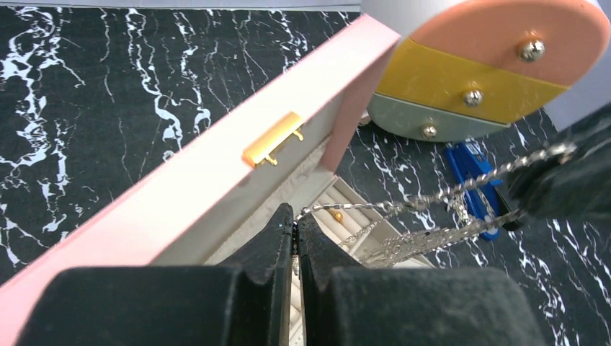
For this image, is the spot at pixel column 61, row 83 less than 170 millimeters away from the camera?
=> no
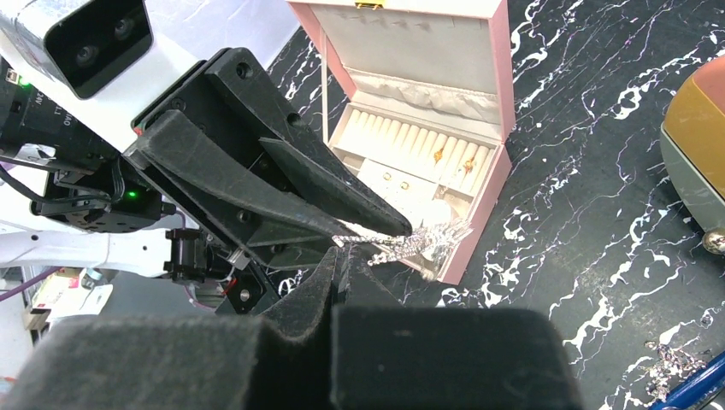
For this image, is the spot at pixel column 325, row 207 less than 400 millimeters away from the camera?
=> yes
